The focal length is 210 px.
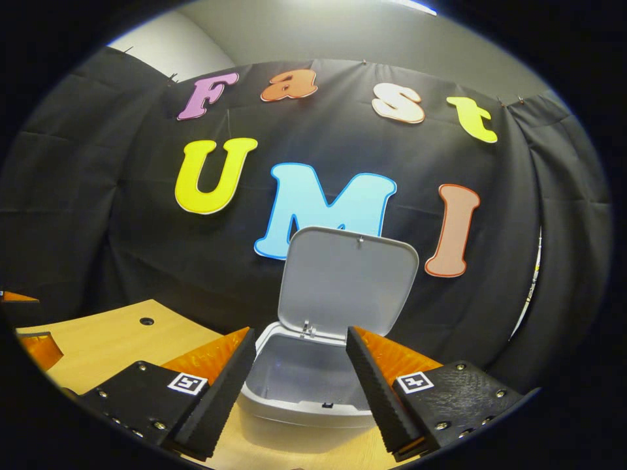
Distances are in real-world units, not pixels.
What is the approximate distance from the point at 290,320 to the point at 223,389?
0.243 metres

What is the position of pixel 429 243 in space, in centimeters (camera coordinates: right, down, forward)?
(31.0, 2.2, 49.3)

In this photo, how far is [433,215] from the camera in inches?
19.27

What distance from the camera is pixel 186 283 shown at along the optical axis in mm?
602

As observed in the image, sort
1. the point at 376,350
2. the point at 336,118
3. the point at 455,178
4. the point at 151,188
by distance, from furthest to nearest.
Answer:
the point at 151,188 → the point at 336,118 → the point at 455,178 → the point at 376,350

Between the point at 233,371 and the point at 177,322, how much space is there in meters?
0.706

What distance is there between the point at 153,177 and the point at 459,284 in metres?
1.149

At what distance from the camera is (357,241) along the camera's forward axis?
269 millimetres

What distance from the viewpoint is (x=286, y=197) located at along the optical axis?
0.542m

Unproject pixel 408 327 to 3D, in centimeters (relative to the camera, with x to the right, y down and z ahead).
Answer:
(28.1, 29.9, 50.2)

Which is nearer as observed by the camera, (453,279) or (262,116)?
(453,279)

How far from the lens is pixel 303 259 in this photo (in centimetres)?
28.0

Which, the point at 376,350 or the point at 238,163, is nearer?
the point at 376,350

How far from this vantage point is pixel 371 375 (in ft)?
0.266

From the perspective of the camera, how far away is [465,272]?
478 millimetres

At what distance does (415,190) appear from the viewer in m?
0.498

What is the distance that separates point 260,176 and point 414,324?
26.06 inches

